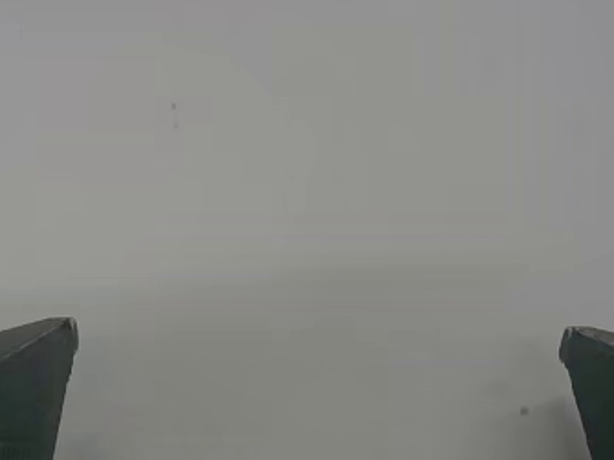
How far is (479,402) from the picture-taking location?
0.353ft

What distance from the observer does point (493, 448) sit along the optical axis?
0.104 metres

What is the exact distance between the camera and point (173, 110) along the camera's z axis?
0.160 meters

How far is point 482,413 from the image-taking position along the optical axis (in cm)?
10.7

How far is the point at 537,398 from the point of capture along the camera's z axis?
0.107m

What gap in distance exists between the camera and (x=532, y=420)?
10.6cm

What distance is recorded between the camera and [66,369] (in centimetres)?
8.9
